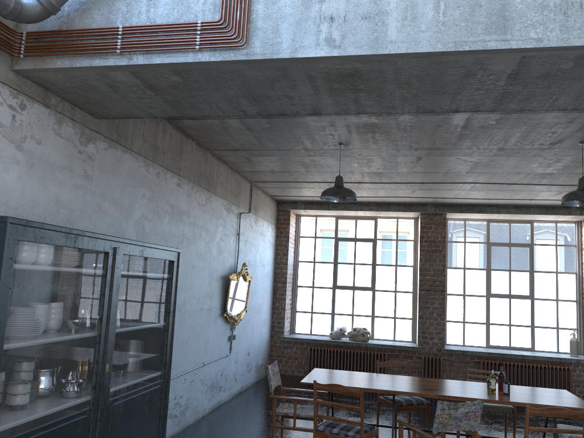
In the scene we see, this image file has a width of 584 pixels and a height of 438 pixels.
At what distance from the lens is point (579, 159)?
6914 millimetres

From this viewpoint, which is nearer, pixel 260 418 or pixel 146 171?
pixel 146 171

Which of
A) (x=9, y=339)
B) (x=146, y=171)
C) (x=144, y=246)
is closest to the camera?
(x=9, y=339)

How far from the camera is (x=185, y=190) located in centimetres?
667

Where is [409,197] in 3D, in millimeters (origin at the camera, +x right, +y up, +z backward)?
(2396, 449, -10341)

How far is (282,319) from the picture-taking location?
11.4m

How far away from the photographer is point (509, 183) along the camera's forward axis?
8630mm

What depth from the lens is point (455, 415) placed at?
4724 mm

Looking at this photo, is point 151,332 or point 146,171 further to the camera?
point 146,171

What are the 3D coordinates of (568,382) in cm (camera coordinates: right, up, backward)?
(545, -323, -996)

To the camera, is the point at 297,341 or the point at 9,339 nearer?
the point at 9,339

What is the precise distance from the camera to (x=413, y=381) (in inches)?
245

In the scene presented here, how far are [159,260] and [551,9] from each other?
368 cm

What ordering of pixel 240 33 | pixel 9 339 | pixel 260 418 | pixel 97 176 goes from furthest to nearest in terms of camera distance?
pixel 260 418 → pixel 97 176 → pixel 240 33 → pixel 9 339

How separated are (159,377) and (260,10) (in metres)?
3.42

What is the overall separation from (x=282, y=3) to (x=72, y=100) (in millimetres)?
2043

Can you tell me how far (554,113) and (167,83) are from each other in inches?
155

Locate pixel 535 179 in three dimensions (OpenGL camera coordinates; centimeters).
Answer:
(395, 64, -822)

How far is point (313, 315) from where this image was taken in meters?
12.1

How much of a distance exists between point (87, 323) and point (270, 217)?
7552 mm

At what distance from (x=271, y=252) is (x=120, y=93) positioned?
755 centimetres

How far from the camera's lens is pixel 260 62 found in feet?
10.9

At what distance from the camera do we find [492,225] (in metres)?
11.5
